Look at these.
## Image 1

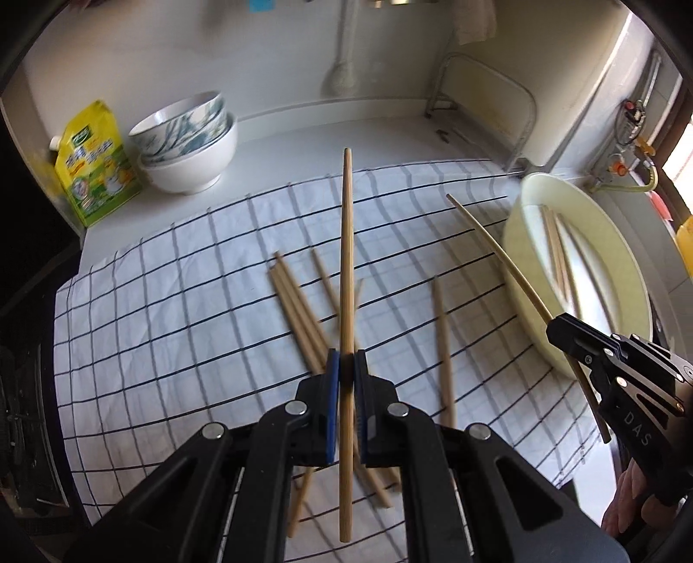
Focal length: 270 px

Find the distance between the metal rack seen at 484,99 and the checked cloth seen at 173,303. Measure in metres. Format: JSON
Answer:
{"answer_m": 0.524}
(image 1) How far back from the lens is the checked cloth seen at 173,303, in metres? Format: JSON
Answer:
{"answer_m": 0.224}
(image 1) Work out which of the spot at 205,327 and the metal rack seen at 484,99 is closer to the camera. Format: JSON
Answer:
{"answer": "spot at 205,327"}
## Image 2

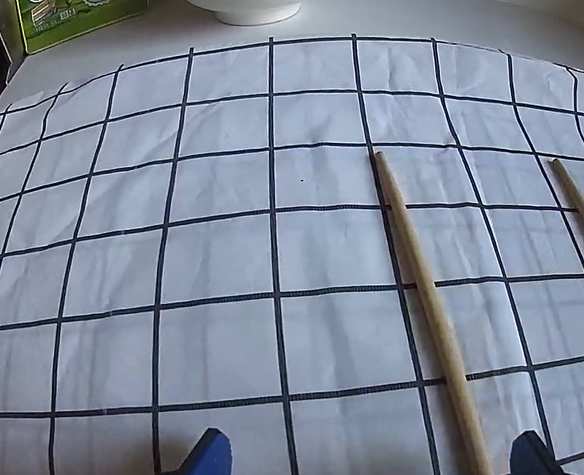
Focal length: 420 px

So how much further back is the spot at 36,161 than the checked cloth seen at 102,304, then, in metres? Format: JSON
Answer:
{"answer_m": 0.052}
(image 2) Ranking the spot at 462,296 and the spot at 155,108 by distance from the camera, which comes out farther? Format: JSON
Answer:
{"answer": "spot at 155,108"}
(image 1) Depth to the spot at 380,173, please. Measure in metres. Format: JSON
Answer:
{"answer_m": 0.291}
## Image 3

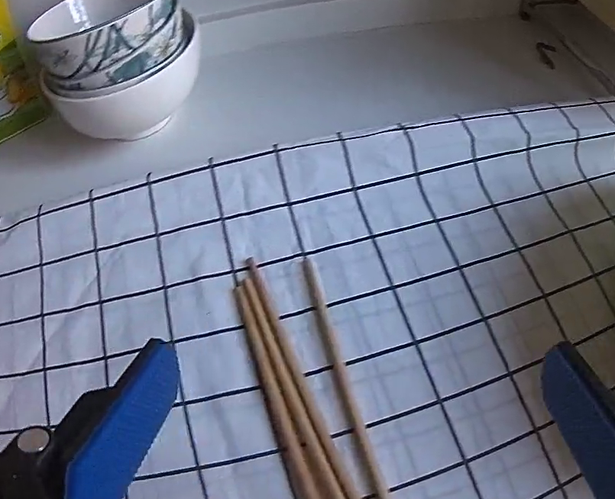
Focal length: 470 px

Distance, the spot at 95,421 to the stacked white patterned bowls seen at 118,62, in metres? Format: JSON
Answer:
{"answer_m": 0.265}
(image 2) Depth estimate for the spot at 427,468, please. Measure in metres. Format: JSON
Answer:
{"answer_m": 0.114}
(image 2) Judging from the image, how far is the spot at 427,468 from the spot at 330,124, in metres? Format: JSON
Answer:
{"answer_m": 0.162}
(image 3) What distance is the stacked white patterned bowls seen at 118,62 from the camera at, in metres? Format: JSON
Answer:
{"answer_m": 0.278}
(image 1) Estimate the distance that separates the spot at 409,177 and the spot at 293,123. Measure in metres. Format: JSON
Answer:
{"answer_m": 0.219}
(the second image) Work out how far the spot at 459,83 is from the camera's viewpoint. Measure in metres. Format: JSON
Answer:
{"answer_m": 0.217}
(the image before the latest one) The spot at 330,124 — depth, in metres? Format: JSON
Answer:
{"answer_m": 0.204}
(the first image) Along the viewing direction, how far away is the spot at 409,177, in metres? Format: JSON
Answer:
{"answer_m": 0.298}
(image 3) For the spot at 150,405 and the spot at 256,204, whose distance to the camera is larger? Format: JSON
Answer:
{"answer": "spot at 256,204"}
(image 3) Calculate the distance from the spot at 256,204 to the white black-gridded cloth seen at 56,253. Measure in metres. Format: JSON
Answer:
{"answer_m": 0.151}
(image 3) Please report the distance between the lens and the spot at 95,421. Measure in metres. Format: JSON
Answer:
{"answer_m": 0.081}
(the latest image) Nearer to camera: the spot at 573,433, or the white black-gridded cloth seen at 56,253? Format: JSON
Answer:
{"answer": "spot at 573,433"}
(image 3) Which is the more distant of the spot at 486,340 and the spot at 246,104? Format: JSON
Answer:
{"answer": "spot at 246,104"}
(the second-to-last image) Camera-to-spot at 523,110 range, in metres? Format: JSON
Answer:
{"answer_m": 0.214}
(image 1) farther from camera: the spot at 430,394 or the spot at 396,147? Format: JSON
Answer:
{"answer": "spot at 396,147"}
